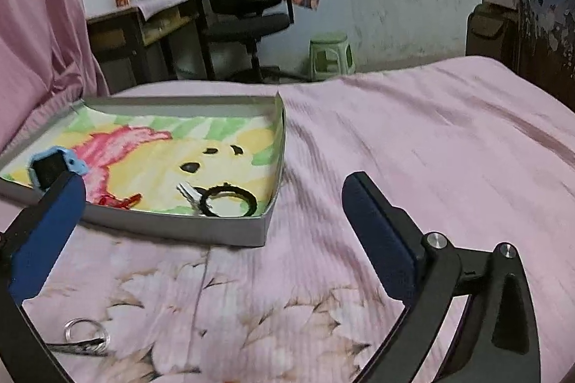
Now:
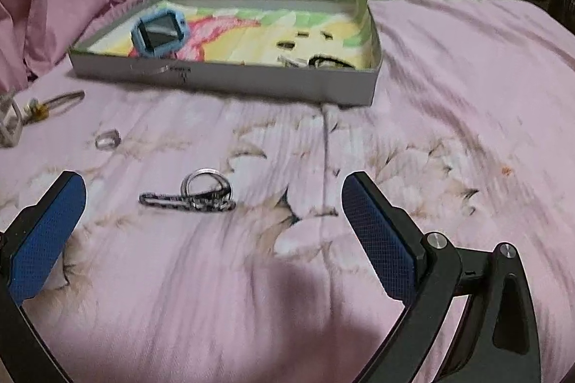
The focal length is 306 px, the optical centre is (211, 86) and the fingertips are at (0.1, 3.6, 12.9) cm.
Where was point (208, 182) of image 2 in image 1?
[87, 330]
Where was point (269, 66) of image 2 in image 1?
[153, 212]
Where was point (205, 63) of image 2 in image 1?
[95, 203]
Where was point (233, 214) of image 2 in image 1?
[105, 361]
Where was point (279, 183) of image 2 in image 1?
[147, 338]
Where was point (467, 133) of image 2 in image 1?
[366, 280]
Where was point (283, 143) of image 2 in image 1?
[160, 295]
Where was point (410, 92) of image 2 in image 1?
[313, 224]
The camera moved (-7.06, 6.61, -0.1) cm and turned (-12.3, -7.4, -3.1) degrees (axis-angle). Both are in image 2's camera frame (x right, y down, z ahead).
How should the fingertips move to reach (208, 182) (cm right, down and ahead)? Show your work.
In image 1: (87, 330)
Lens distortion: too large to triangulate
Depth by eye ≈ 19.2 cm
Right of the camera ≈ -0.1 cm
Down from the camera ≈ 6.2 cm
From the fingertips = (right, down, depth) - fingertips = (-0.1, 6.2, 19.2) - (0.1, 3.6, 12.9) = (-0.2, 2.6, 6.3) cm
Between the fingers? no
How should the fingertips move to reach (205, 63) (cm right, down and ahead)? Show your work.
In image 1: (95, 203)
Lens distortion: too large to triangulate
Depth by eye ≈ 27.2 cm
Right of the camera = (x - centre x) × depth / focal length = (205 - 211) × 27.2 / 306 = -0.5 cm
Down from the camera = (y - centre y) × depth / focal length = (63 - 86) × 27.2 / 306 = -2.0 cm
From the fingertips = (right, down, depth) - fingertips = (-0.5, -2.0, 27.2) - (0.1, 3.6, 12.9) = (-0.6, -5.6, 14.3) cm
Between the fingers? no
